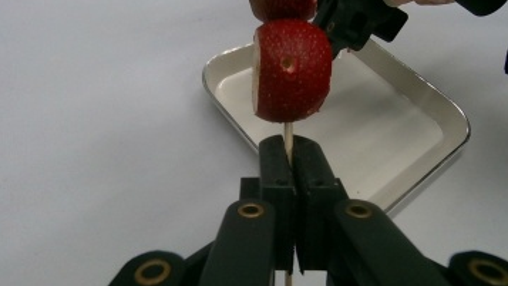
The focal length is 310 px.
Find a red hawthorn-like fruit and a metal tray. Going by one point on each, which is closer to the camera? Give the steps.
Red hawthorn-like fruit: at (293, 51), depth ≈ 8.3 cm
Metal tray: at (389, 128), depth ≈ 22.4 cm
Comparison: 8.3 < 22.4
Closer: red hawthorn-like fruit
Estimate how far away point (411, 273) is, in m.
0.05
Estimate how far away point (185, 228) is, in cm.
16.4
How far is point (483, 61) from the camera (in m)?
0.30
